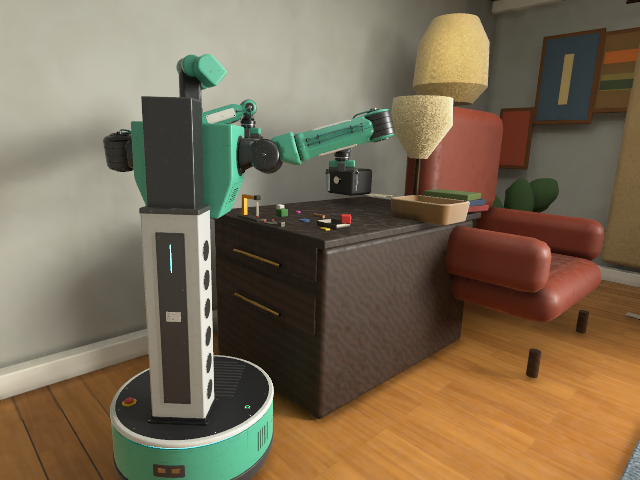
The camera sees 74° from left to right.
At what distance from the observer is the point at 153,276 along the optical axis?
1.299 m

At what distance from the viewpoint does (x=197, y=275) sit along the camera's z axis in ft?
4.249

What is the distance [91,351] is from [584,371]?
263.6 centimetres

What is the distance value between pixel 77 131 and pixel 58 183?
0.265 m

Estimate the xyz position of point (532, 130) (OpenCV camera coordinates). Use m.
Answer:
(2.153, -1.109, 4.321)

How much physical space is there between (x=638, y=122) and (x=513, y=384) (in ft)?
9.371

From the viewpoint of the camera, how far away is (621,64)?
3.701 metres

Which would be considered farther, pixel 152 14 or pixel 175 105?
pixel 152 14

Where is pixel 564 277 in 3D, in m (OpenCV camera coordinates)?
(1.335, 0.205, 2.329)

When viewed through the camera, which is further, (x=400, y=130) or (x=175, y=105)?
(x=400, y=130)

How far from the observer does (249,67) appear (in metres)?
2.631

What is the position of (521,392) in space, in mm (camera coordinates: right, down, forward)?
(1006, 761, 2129)

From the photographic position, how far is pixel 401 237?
2033mm

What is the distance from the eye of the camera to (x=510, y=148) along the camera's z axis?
4478 millimetres

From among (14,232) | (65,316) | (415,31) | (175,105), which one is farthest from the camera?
(415,31)

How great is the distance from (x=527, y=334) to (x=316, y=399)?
168.7 cm

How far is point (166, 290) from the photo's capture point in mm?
1305

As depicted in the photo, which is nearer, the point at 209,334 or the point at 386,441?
the point at 209,334

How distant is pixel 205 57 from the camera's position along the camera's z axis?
52.20 inches

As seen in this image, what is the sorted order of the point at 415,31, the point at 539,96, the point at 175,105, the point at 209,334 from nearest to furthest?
the point at 175,105
the point at 209,334
the point at 415,31
the point at 539,96

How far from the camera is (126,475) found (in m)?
1.392

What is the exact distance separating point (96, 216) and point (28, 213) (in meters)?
0.291

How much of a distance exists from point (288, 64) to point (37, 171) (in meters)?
1.631
